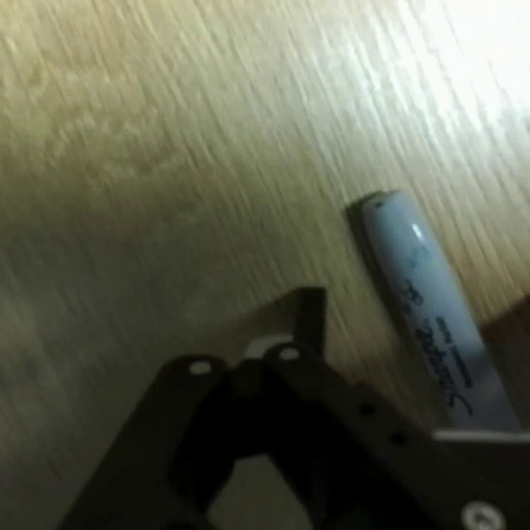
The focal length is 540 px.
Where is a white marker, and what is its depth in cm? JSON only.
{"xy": [408, 251], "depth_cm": 15.9}
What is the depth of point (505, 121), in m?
0.168
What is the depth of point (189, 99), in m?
0.159
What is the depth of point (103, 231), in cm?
16.4
